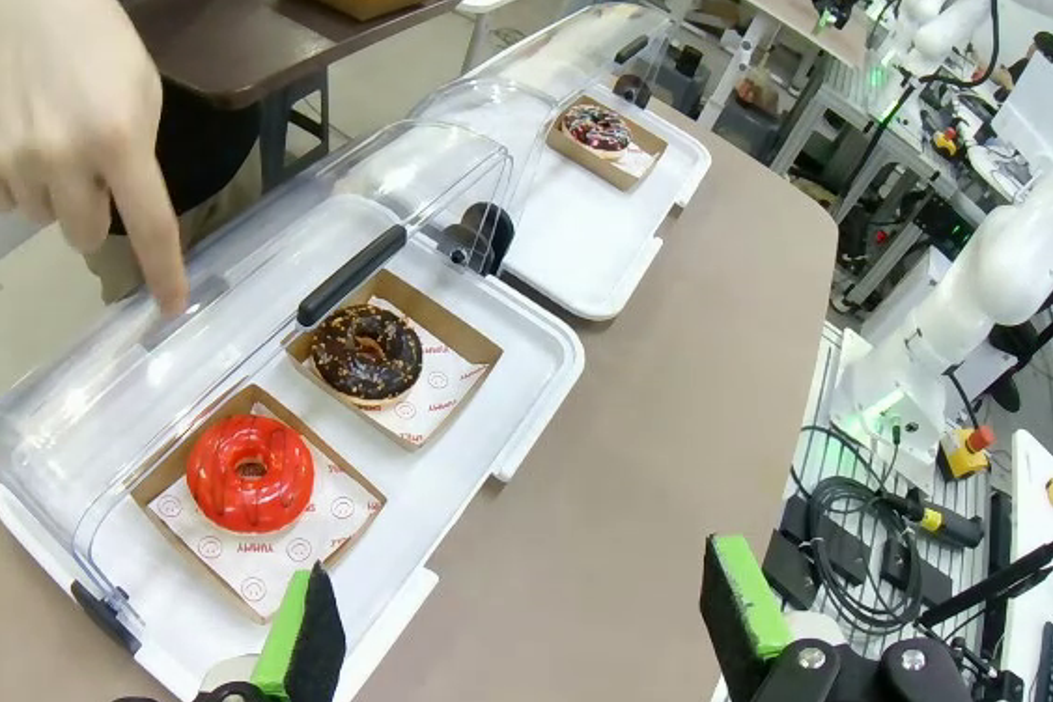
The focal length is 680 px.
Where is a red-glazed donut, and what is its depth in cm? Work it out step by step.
Location: (249, 469)
Edge pixels: (187, 474), (312, 474)
Size in pixels = 312 - 187 = 125 px
True size ≈ 9.4 cm
Depth = focal length · true size / size in pixels = 680 · 9.4 / 125 = 51.1 cm
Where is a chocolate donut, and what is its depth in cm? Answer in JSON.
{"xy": [366, 350], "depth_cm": 59.1}
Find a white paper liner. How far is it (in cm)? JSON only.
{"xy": [254, 562], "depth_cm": 45.9}
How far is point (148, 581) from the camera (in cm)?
42.2
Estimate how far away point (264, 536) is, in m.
0.474
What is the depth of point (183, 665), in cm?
39.4
